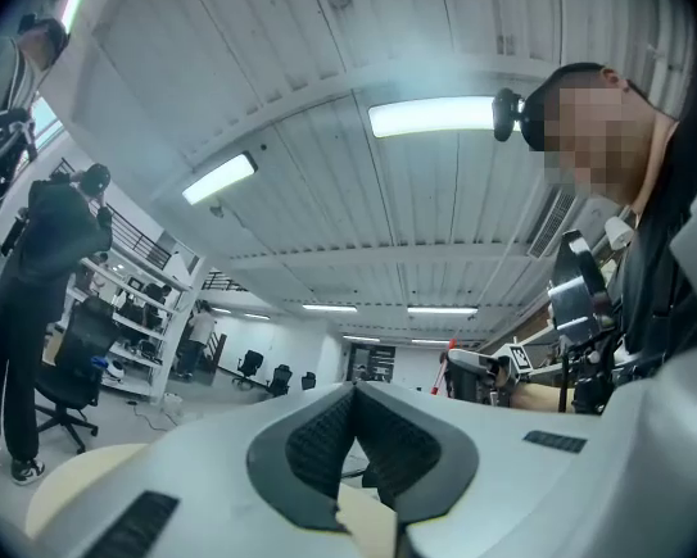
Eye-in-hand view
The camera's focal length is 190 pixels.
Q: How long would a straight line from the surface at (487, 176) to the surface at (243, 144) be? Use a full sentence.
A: The distance from the surface at (487, 176) to the surface at (243, 144) is 2.23 meters.
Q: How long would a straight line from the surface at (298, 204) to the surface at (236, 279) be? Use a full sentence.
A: The distance from the surface at (298, 204) to the surface at (236, 279) is 2.64 meters.
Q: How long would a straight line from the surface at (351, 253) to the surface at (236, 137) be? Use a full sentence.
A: The distance from the surface at (351, 253) to the surface at (236, 137) is 1.88 meters.
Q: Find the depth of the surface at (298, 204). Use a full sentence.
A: The photo places the surface at (298, 204) at a depth of 2.13 meters.
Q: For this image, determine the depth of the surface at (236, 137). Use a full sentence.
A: The distance from the camera to the surface at (236, 137) is 1.27 meters.
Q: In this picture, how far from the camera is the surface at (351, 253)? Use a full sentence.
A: Measured from the camera, the surface at (351, 253) is 2.67 meters away.
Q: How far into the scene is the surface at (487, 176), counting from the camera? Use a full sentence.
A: The surface at (487, 176) has a depth from the camera of 1.38 meters.
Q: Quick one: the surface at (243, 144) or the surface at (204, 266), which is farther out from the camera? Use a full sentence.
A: As for the surface at (204, 266) and the surface at (243, 144), the farther away is the surface at (204, 266).
